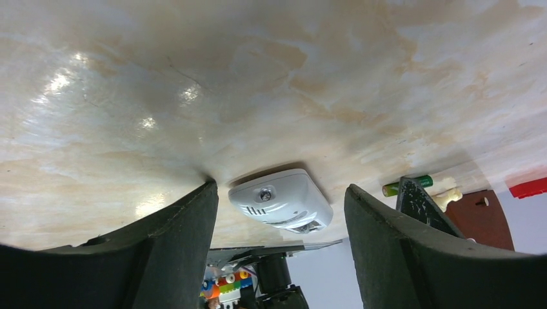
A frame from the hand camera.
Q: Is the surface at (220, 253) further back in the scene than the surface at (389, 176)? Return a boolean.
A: True
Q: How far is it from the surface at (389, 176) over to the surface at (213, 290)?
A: About 82.6 centimetres.
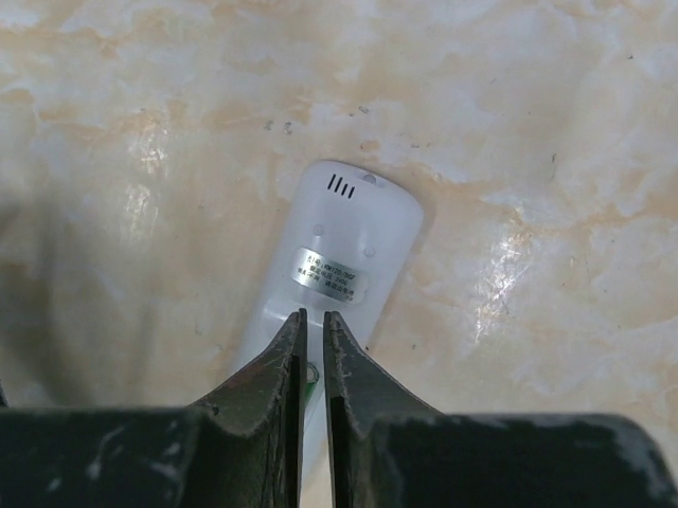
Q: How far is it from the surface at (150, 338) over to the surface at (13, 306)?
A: About 6.2 centimetres.
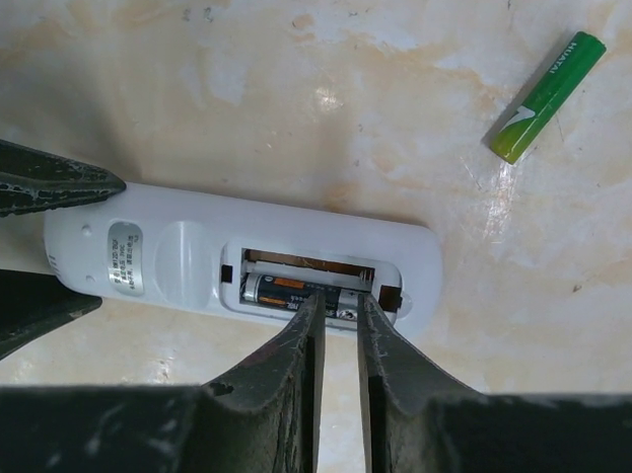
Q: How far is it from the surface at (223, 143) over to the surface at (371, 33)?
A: About 6.2 centimetres.
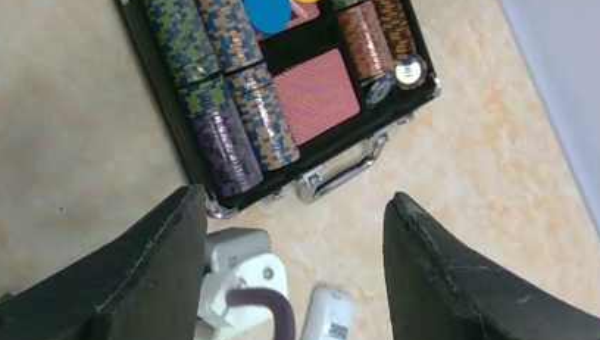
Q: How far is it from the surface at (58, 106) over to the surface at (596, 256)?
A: About 75.9 centimetres.
